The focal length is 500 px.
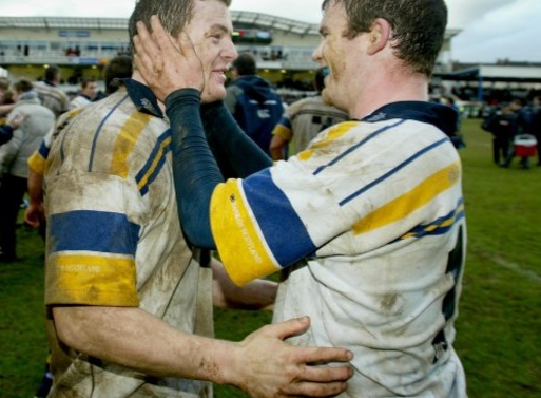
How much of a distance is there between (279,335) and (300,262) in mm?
251

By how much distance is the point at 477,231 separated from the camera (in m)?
8.12

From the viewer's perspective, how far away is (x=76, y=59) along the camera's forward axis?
73056 millimetres

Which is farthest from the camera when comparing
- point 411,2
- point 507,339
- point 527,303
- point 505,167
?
point 505,167

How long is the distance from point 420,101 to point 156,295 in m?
1.05

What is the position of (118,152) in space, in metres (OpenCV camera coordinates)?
(-0.45, -0.14, 1.47)

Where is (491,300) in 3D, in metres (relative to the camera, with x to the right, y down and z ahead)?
(2.36, 1.08, 5.34)

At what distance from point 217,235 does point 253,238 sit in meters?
0.10

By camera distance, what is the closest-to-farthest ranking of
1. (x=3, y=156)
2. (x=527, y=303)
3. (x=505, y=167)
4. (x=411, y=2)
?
1. (x=411, y=2)
2. (x=527, y=303)
3. (x=3, y=156)
4. (x=505, y=167)

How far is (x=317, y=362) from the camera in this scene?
55.5 inches

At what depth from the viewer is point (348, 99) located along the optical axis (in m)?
1.69

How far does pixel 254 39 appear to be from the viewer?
78.8m

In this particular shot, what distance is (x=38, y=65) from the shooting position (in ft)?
246

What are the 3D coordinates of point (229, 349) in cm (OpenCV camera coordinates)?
(-11, 41, 137)

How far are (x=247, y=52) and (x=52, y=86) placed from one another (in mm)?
3715

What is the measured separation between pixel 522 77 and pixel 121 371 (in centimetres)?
6361

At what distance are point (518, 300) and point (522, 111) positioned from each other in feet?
41.5

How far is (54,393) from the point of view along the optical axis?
1674 mm

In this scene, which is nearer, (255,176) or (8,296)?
(255,176)

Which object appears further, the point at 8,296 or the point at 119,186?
the point at 8,296

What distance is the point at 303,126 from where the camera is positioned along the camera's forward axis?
6.38 meters

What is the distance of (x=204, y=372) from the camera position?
1360mm
